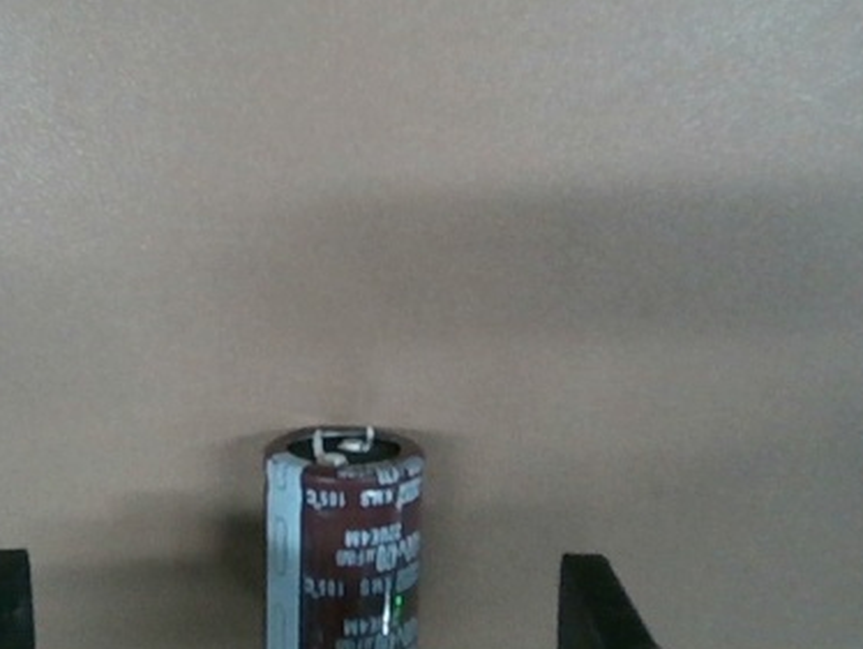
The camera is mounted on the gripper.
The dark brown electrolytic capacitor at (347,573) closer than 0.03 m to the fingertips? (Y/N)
Y

